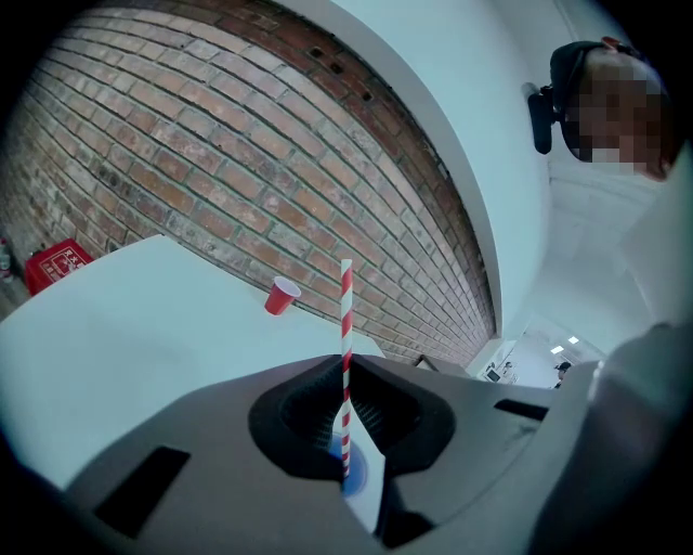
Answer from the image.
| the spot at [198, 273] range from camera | 0.313 m |
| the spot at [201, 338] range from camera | 0.206 m |
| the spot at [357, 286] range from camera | 0.602 m |
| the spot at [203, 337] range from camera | 0.208 m |
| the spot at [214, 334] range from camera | 0.232 m |
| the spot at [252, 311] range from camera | 0.357 m |
